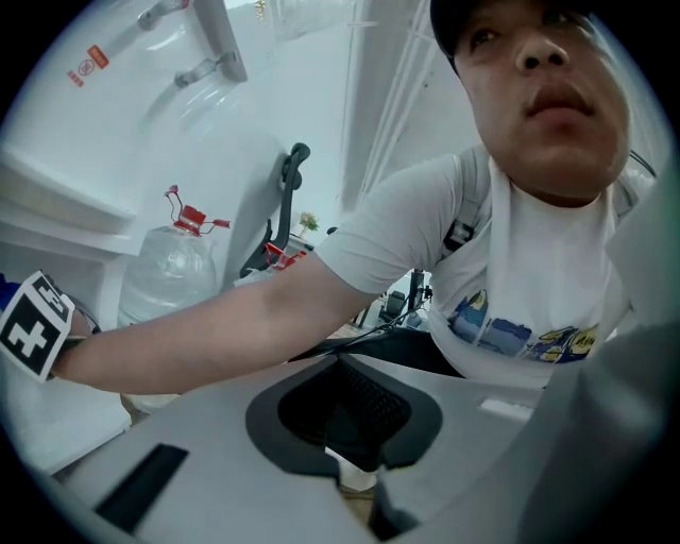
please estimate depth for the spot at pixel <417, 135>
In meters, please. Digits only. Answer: 2.55
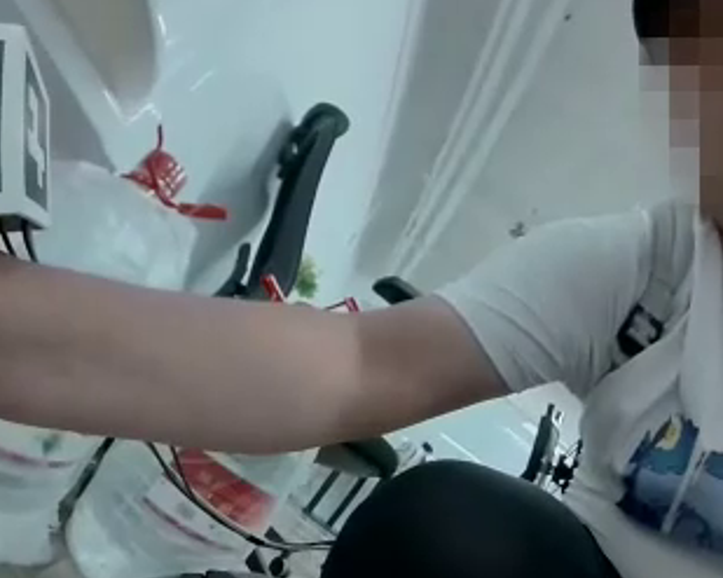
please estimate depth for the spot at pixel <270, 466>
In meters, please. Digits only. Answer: 0.41
